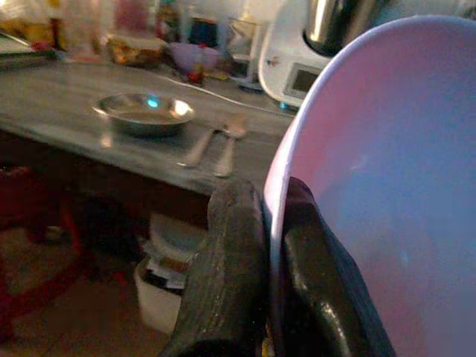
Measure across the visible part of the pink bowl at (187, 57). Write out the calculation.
Real size ≈ 12.7 cm
Opposite edges: (172, 56), (216, 61)
Size in the image = √((216 − 172)² + (61 − 56)²) = 44 px
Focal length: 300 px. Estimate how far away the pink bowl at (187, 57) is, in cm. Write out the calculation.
Depth = focal length × real size ÷ size in the image = 300 × 12.7 ÷ 44 = 86.6 cm
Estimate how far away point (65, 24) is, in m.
0.75
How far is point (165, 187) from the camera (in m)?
0.36
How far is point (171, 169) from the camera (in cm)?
36.4
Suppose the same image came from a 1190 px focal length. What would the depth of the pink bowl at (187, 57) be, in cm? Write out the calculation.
Depth = focal length × real size ÷ size in the image = 1190 × 12.7 ÷ 44 = 343.5 cm
